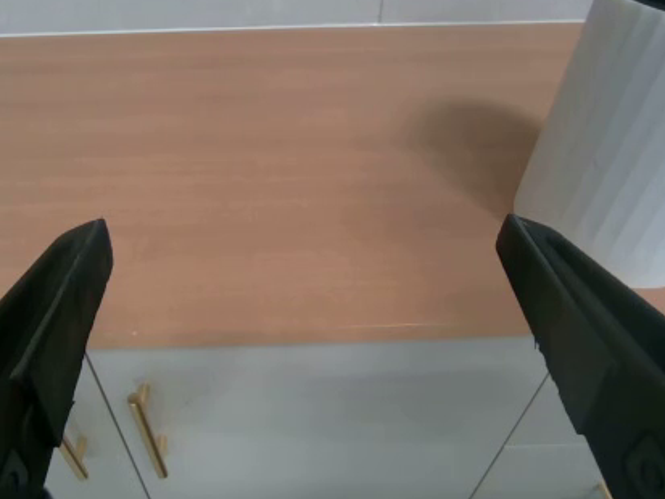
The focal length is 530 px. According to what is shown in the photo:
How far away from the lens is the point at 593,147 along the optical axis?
40.6cm

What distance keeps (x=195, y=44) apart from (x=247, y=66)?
4.68 inches

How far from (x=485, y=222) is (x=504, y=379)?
14.5 cm

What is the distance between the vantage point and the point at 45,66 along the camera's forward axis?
696 millimetres

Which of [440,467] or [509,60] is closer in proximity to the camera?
[440,467]

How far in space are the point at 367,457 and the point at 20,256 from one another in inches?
16.82

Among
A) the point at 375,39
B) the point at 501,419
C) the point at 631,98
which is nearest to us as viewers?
the point at 631,98

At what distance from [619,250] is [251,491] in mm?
500

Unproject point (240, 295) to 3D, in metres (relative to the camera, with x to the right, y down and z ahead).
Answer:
(-0.073, 0.037, 0.409)

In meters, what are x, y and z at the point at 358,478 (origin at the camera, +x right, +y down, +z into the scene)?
(0.031, 0.287, 0.651)

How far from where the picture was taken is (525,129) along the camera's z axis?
0.637 meters

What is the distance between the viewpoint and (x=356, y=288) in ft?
1.396

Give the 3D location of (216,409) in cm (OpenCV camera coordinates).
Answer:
(-10.9, 15.1, 47.9)

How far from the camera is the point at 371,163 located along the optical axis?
563 millimetres

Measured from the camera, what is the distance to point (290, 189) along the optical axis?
0.519 m

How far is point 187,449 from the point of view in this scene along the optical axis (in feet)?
1.766

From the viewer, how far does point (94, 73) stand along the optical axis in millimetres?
686

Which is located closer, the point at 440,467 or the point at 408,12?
the point at 440,467

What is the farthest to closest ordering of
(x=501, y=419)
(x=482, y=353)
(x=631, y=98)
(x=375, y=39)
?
(x=375, y=39) > (x=501, y=419) > (x=482, y=353) > (x=631, y=98)

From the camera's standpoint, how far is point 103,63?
0.714 m

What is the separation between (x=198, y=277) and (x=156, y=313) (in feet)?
0.156

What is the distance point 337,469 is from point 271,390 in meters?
0.220

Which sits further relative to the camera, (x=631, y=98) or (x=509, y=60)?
(x=509, y=60)
